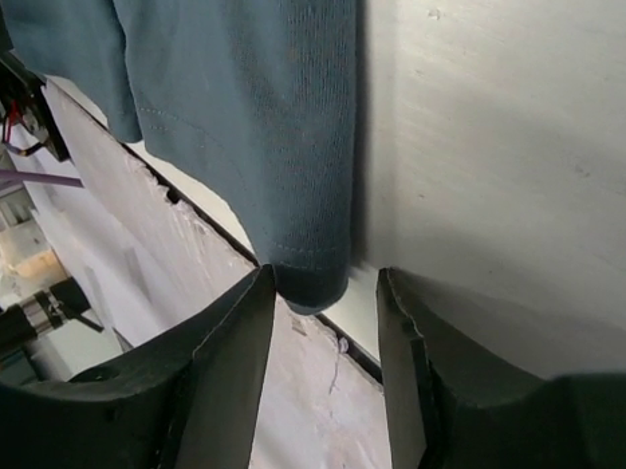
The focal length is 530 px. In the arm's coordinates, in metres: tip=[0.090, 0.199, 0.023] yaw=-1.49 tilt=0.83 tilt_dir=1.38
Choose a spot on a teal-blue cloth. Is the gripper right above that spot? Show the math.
Teal-blue cloth: at (197, 10)
Going straight down, the gripper lands at: (326, 278)
Offset right in the picture ≈ -0.048 m
Offset up in the picture ≈ 0.064 m
Picture right, in the arm's axes = (cos(yaw), sin(yaw)) = (cos(-1.49), sin(-1.49)) = (0.081, -0.997)
Picture up, in the arm's axes = (-sin(yaw), cos(yaw)) = (0.997, 0.081)
Move = offset right × picture right + offset up × picture up = -0.048 × (0.081, -0.997) + 0.064 × (0.997, 0.081) = (0.060, 0.053) m
Target = tip + move = (0.090, 0.199) + (0.060, 0.053) = (0.150, 0.252) m
Length of the move = √(0.060² + 0.053²) = 0.080 m
Lined up (within 0.02 m)? 0.080 ≥ 0.02, so no
